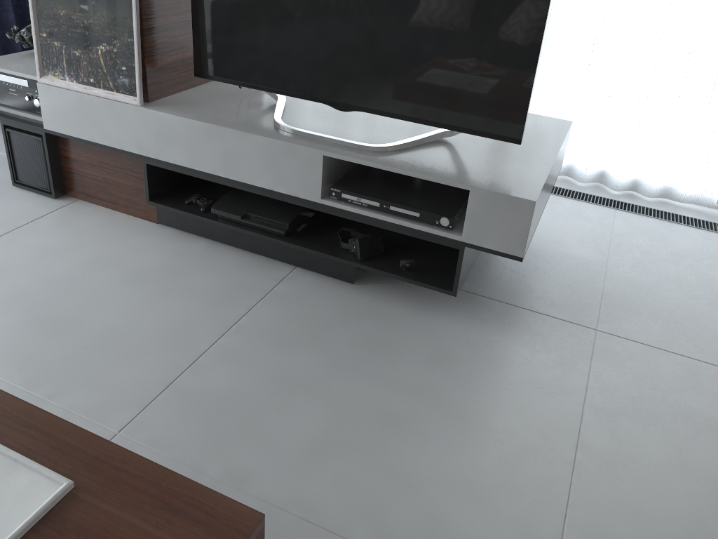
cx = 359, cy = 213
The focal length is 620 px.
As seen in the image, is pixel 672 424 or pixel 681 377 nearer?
pixel 672 424

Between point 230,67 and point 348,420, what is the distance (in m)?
1.31

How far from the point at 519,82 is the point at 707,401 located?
108 centimetres

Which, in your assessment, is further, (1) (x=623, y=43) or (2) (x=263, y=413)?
(1) (x=623, y=43)

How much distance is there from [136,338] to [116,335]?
6 cm

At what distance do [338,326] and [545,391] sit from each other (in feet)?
2.15

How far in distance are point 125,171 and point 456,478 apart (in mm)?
1715

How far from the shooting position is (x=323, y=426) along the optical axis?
63.5 inches

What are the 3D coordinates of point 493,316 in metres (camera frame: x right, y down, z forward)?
(0.46, 0.35, 2.11)

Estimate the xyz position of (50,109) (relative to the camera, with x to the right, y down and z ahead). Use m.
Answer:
(-1.21, -0.41, 2.42)

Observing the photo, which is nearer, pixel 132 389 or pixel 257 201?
pixel 132 389

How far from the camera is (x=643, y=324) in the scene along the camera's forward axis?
213cm

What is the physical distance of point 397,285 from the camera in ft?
7.33

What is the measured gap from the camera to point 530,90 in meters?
1.84

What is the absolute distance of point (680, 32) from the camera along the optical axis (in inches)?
111

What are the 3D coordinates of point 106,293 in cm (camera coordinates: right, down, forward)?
(-84, 26, 206)

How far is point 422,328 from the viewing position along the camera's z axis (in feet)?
6.62

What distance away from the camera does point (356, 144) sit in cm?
202

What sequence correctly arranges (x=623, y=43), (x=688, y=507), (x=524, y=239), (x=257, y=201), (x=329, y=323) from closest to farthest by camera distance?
1. (x=688, y=507)
2. (x=524, y=239)
3. (x=329, y=323)
4. (x=257, y=201)
5. (x=623, y=43)

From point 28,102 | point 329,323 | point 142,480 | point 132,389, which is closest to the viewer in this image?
point 142,480

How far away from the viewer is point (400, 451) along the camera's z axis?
5.11 ft

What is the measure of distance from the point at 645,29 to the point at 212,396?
98.1 inches

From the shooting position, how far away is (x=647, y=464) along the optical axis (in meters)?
1.58
